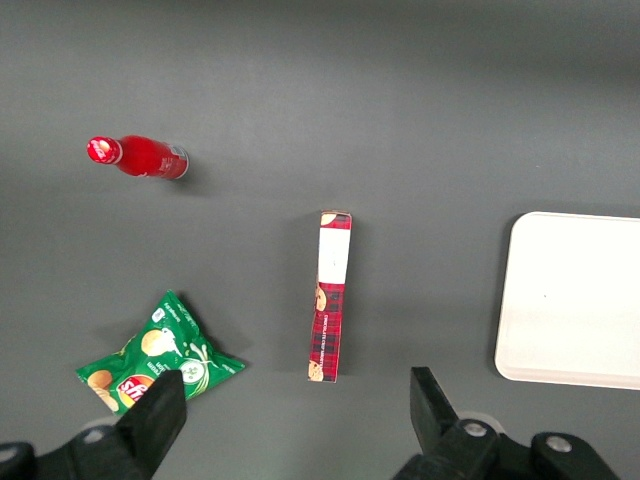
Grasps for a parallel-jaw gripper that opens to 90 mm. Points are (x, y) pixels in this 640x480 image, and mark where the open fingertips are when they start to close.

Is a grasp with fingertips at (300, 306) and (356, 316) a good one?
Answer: Yes

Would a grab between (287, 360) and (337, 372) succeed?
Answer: No

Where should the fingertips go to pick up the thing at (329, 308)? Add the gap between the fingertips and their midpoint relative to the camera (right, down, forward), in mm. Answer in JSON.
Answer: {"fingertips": [[309, 293], [349, 296]], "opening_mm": 57, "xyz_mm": [9, 70, 545]}

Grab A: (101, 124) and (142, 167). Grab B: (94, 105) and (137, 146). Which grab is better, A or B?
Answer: A

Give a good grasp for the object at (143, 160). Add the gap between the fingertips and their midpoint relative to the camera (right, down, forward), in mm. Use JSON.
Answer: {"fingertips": [[119, 176], [125, 131]], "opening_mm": 50, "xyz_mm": [-221, -100, 424]}

